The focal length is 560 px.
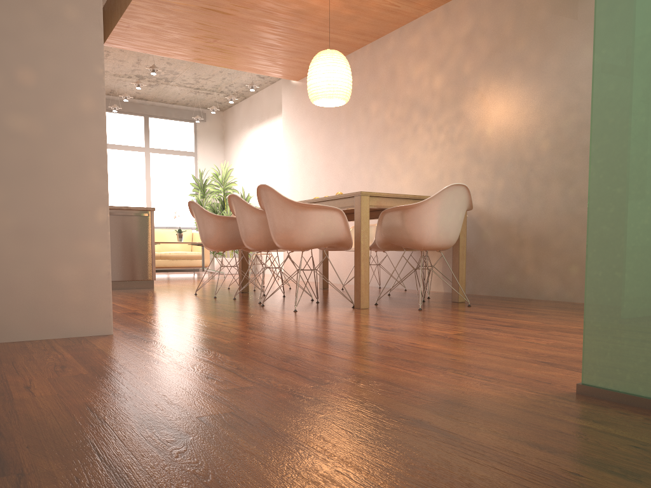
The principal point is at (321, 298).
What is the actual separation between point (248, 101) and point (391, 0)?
5978 millimetres

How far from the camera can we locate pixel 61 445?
114 cm

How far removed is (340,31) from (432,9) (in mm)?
1044

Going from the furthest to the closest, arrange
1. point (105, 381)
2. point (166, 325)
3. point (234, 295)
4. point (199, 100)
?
1. point (199, 100)
2. point (234, 295)
3. point (166, 325)
4. point (105, 381)

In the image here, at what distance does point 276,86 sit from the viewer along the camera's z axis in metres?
9.88

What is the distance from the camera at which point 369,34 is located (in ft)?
20.3

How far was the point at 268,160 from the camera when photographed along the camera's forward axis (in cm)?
1025

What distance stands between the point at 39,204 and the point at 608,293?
2291 millimetres

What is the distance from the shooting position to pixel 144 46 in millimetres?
6512

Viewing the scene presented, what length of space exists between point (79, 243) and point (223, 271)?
791 centimetres

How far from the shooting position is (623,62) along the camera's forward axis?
1410 millimetres

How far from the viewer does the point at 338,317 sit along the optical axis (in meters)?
3.41

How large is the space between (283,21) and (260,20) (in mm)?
237

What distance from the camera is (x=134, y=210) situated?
240 inches

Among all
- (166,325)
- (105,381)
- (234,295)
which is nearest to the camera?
(105,381)

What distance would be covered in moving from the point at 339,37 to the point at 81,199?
460cm

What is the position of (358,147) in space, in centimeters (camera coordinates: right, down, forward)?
(44, -181, 672)

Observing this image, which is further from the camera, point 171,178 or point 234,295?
point 171,178

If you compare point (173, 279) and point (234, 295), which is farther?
point (173, 279)

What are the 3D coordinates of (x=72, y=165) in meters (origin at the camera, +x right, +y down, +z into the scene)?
(-1.13, -0.61, 2.56)

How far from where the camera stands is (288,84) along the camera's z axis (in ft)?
26.5

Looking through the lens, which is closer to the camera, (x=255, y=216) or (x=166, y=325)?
(x=166, y=325)

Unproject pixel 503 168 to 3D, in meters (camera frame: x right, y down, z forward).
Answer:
(1.60, -1.14, 4.93)
